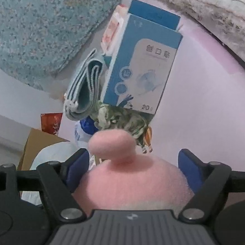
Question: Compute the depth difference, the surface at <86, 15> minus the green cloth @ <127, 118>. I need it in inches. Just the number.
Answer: 51.1

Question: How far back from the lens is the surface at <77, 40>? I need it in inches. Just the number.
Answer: 66.4

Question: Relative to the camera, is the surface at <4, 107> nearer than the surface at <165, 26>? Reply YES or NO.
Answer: NO

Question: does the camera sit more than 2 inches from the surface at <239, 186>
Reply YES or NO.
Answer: YES

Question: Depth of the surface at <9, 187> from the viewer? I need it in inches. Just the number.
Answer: 2.7

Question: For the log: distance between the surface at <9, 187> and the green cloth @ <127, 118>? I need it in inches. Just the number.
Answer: 7.9

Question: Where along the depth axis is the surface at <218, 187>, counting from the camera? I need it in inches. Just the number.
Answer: 2.8

